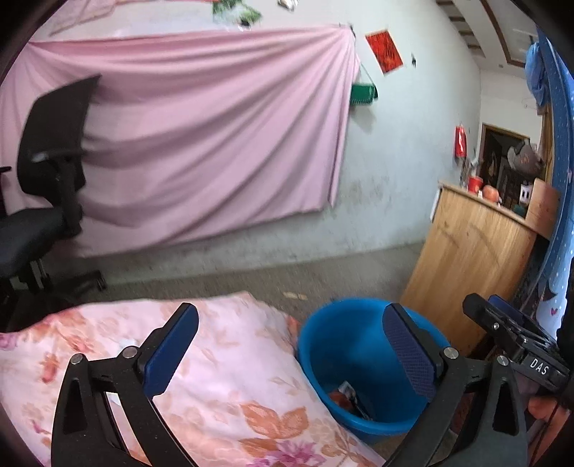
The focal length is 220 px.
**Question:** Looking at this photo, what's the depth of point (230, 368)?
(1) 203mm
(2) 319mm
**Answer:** 1

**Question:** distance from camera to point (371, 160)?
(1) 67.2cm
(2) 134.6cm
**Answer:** 2

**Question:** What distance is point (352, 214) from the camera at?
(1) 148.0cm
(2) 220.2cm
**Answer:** 1

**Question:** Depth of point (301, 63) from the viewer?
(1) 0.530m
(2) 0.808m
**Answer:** 2

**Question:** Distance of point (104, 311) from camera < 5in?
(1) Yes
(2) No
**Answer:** 2

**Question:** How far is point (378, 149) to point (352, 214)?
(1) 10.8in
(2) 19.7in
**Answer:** 2

